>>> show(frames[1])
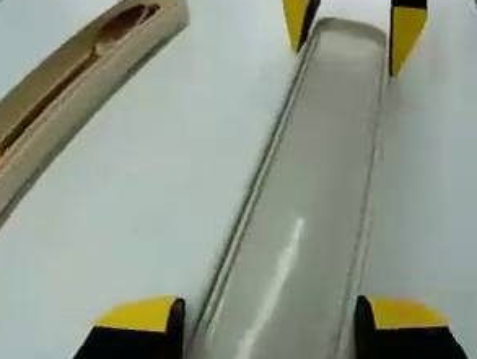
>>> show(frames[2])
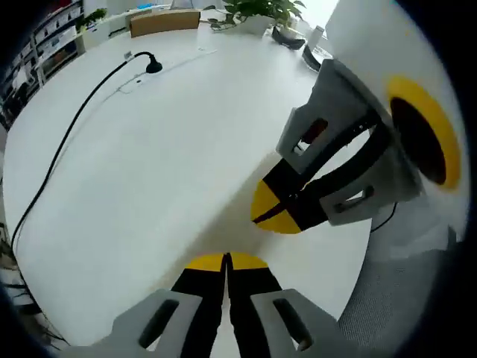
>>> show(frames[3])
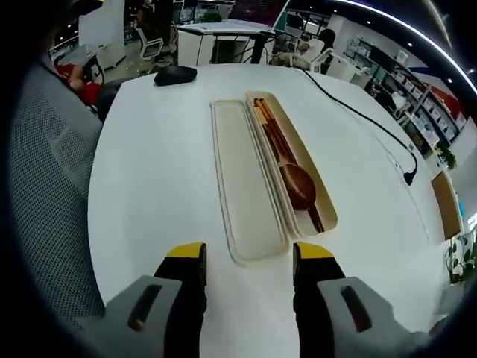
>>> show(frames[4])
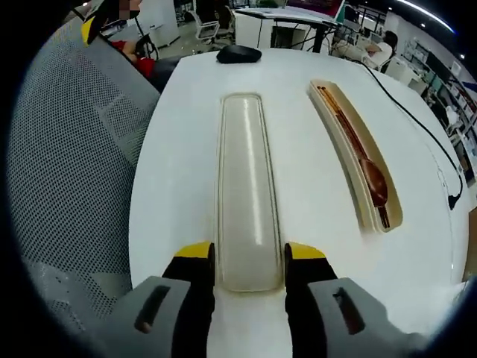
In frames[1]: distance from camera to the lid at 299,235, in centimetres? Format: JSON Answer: {"value_cm": 14.1}
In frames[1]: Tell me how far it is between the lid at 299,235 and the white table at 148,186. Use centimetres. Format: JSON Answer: {"value_cm": 7.3}
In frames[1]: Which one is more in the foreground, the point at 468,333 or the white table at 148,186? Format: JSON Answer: {"value": "point at 468,333"}
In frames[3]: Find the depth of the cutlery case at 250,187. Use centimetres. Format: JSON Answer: {"value_cm": 16.8}
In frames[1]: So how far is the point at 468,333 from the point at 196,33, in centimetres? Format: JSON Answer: {"value_cm": 24.7}
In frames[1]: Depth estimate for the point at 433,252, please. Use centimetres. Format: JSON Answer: {"value_cm": 12.8}
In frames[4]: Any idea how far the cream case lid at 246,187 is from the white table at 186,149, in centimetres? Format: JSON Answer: {"value_cm": 8.3}
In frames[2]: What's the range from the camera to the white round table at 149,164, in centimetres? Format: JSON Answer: {"value_cm": 17.9}
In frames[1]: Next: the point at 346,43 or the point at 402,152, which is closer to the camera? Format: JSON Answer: {"value": "point at 402,152"}
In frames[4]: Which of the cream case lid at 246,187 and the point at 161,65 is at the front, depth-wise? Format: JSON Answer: {"value": "cream case lid at 246,187"}
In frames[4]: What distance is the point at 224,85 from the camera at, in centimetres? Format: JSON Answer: {"value_cm": 23.0}
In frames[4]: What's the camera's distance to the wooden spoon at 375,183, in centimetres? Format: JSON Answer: {"value_cm": 12.5}
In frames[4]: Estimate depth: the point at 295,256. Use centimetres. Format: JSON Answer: {"value_cm": 8.2}
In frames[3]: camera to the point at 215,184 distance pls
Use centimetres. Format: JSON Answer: {"value_cm": 16.2}
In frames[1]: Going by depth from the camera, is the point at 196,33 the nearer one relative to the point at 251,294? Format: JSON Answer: {"value": false}
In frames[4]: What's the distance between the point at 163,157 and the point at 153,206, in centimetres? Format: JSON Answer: {"value_cm": 5.8}
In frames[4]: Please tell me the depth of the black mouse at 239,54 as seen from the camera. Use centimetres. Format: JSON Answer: {"value_cm": 26.1}
